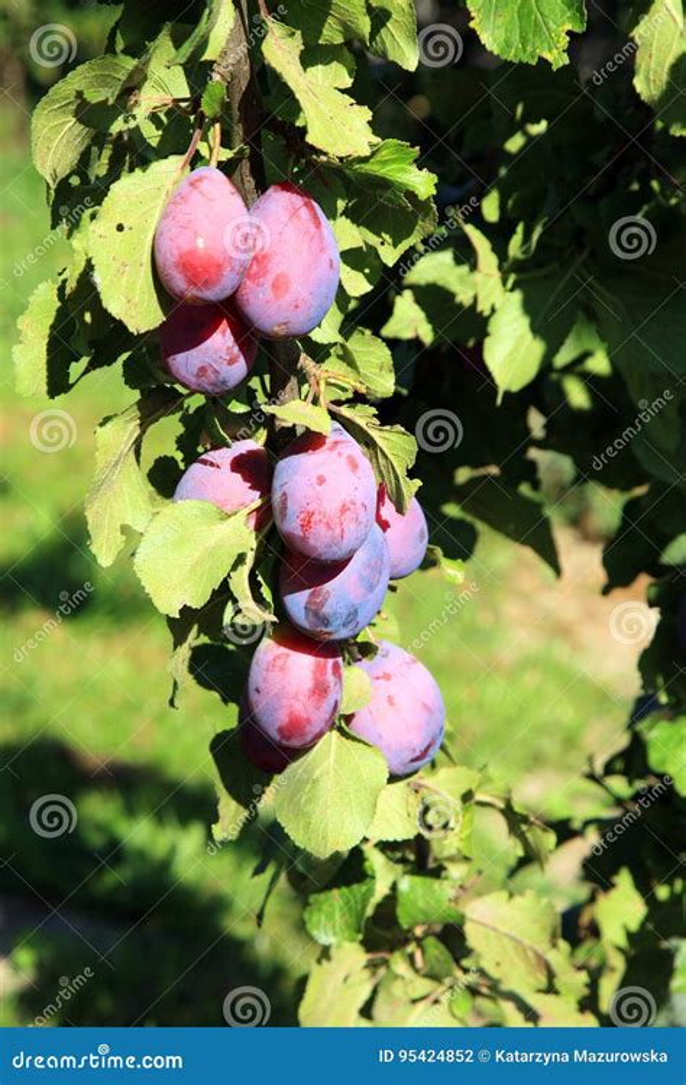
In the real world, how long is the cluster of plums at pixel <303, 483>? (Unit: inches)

close to 7.9 in

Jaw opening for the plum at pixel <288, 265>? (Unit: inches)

About 1.1 in across.

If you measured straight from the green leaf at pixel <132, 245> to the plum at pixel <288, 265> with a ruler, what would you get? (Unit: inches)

1.9 in or so.

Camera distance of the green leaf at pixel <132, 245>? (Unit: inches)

It's about 24.4 in away.

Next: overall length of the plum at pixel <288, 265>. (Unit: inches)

around 1.8 in

